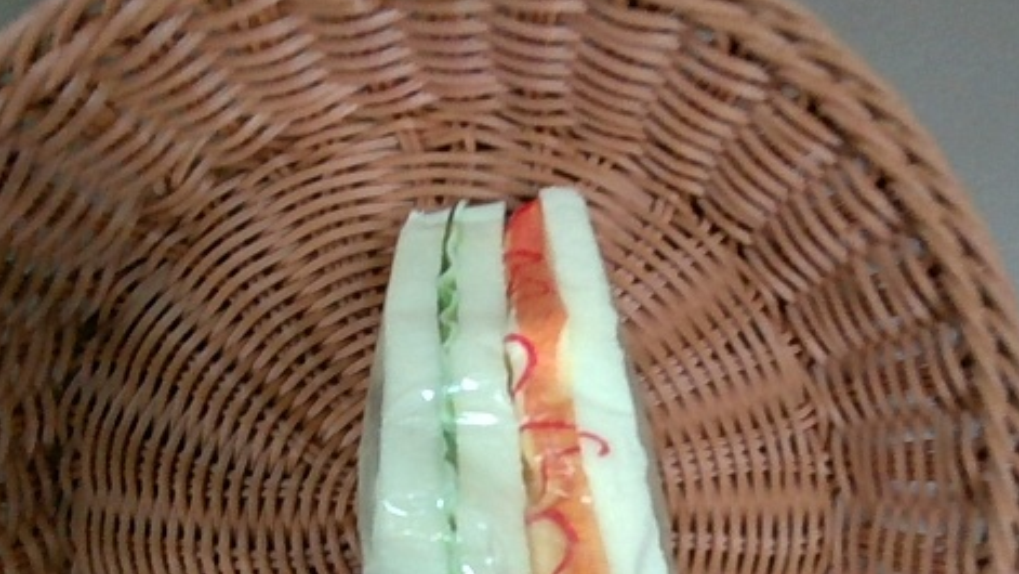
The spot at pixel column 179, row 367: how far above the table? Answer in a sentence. The spot at pixel column 179, row 367 is 1.9 cm above the table.
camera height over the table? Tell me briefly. The lens's height over the table is 24.5 cm.
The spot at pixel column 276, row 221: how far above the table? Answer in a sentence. Relative to the table, the height of the spot at pixel column 276, row 221 is 1.7 cm.
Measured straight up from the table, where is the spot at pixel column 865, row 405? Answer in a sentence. Relative to the table, the height of the spot at pixel column 865, row 405 is 2.5 cm.
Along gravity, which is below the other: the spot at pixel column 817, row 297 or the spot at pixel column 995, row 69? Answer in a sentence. The one that's lower is the spot at pixel column 995, row 69.
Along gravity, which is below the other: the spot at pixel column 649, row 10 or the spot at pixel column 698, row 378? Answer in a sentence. Of the spot at pixel column 649, row 10 and the spot at pixel column 698, row 378, the spot at pixel column 698, row 378 is lower.
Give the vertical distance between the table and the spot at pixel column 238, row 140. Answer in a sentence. Relative to the table, the height of the spot at pixel column 238, row 140 is 2.4 cm.
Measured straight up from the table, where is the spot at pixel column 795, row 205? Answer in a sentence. Relative to the table, the height of the spot at pixel column 795, row 205 is 3.4 cm.
